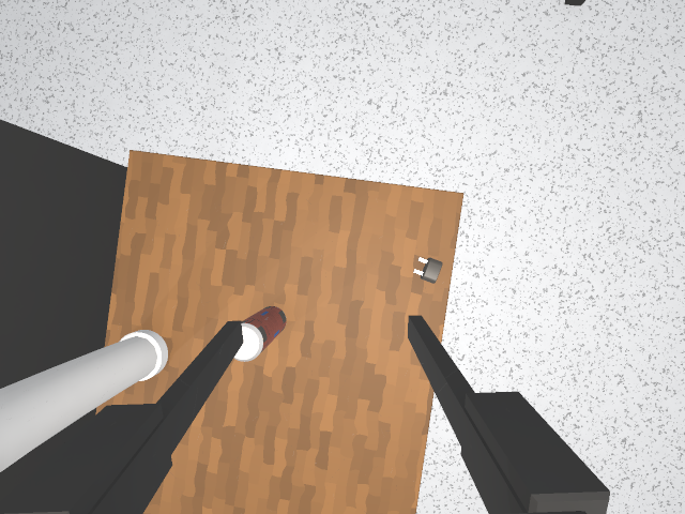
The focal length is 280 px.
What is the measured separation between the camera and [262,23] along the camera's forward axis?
3.701ft

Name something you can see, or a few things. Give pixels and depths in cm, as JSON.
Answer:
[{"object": "charger", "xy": [429, 270], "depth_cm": 47.5}, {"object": "can", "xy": [260, 332], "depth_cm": 38.1}]

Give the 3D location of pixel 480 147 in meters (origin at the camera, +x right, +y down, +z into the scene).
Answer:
(0.540, -0.431, 1.090)

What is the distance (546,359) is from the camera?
108.6cm

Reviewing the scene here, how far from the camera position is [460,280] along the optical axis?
1099 mm

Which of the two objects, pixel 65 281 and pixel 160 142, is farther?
pixel 160 142

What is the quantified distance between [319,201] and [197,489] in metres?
0.585

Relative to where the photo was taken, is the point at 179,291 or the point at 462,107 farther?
the point at 462,107

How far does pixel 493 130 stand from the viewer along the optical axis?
1.087 meters

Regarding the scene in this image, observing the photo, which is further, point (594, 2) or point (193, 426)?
point (594, 2)

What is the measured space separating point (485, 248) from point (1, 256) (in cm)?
132.5

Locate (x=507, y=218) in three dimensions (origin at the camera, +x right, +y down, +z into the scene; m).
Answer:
(0.648, -0.149, 1.088)

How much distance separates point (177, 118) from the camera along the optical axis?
45.27 inches

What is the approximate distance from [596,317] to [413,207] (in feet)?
3.554

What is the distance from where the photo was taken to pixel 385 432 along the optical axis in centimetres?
50.3

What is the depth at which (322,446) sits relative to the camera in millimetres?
509

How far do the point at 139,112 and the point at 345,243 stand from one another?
1218 millimetres

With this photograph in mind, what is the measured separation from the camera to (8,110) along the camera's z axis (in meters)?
1.187
